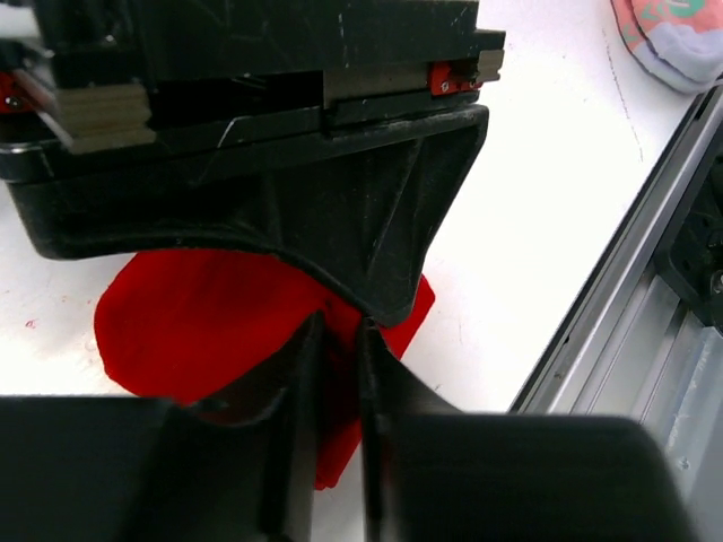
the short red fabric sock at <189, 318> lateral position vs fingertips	Left by 54 mm
